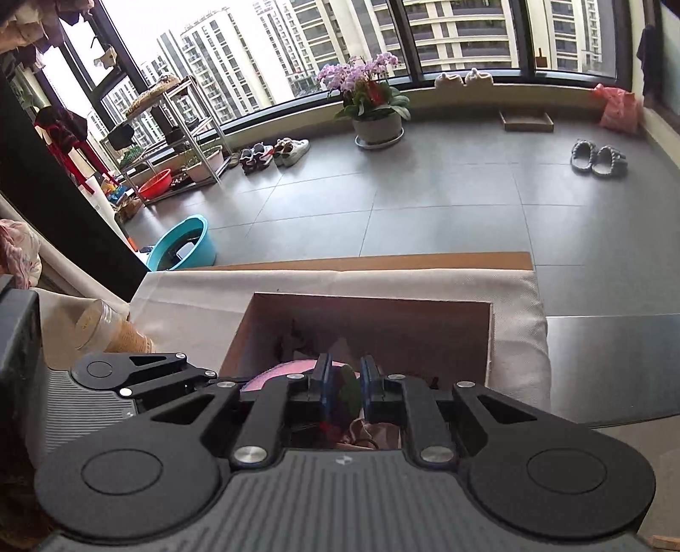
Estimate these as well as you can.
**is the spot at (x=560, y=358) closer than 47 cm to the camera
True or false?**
False

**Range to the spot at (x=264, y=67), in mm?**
1683 mm

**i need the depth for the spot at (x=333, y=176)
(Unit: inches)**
60.3 in

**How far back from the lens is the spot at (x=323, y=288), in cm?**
33.1 cm

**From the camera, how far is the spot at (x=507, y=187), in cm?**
110.9 cm

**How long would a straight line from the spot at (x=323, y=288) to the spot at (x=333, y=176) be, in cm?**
132.8 cm

